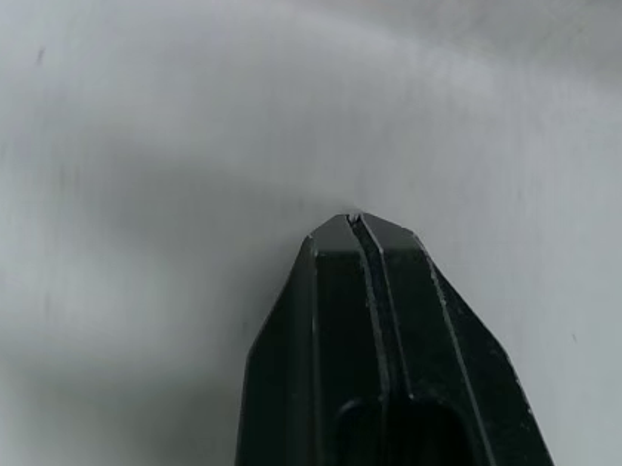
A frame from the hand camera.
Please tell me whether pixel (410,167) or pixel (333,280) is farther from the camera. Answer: Pixel (410,167)
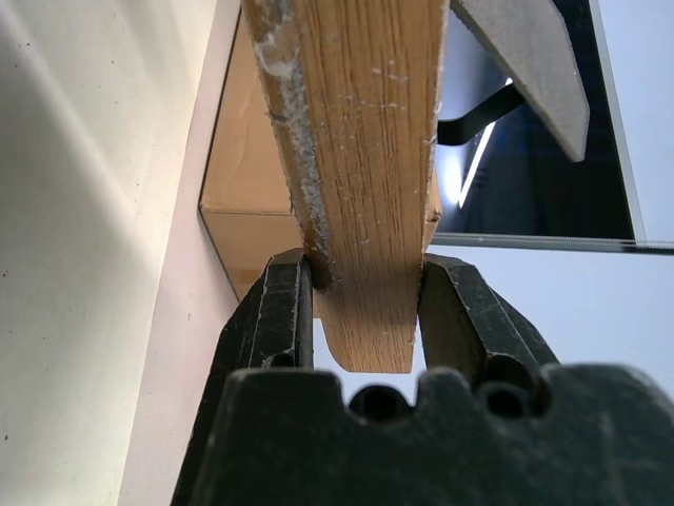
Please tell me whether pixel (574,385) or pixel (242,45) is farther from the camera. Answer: Pixel (242,45)
